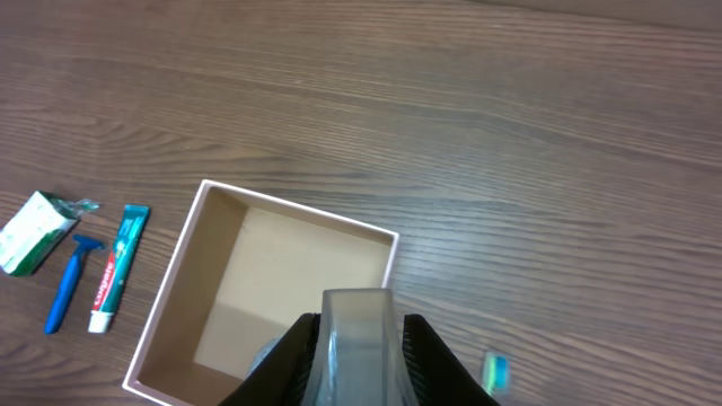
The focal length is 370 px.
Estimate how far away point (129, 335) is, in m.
0.412
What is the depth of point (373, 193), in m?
0.421
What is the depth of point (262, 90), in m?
0.470
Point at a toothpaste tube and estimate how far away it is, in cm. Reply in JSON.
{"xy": [137, 213], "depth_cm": 43.8}
